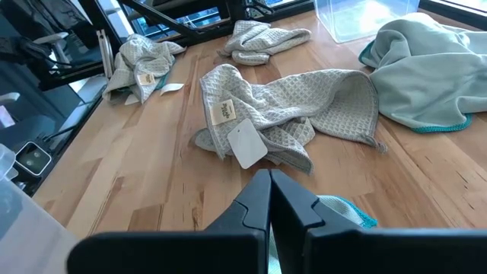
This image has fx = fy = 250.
How far does the teal towel near (427, 55) sit to either side of the jaws? Use a full sentence.
With respect to the gripper tips, the lateral displacement of the teal towel near (427, 55) is 18.5 cm to the right.

vertical distance from gripper axis to the teal towel near (427, 55) (tool frame)? Use a full sentence.
In the gripper's frame, the teal towel near (427, 55) sits relative to its pointing line, up or down, at 4.6 cm up.

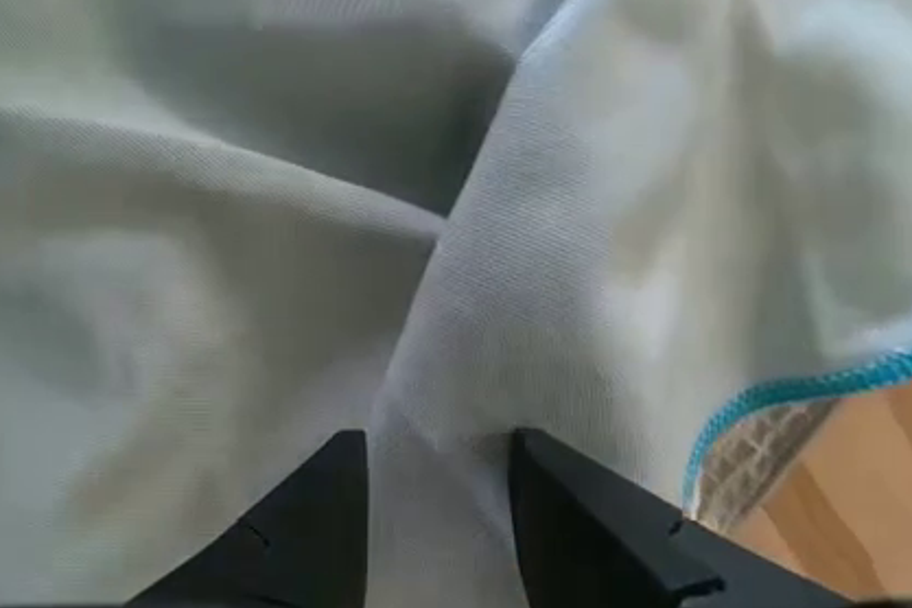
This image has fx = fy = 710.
How far does the cloth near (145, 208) sit to either side of the jaws? Use a full sentence.
With respect to the gripper tips, the lateral displacement of the cloth is 5.1 cm to the left.

vertical distance from gripper axis to the cloth (tool frame)? Use a full sentence.
In the gripper's frame, the cloth sits relative to its pointing line, up or down, at 3.4 cm up.

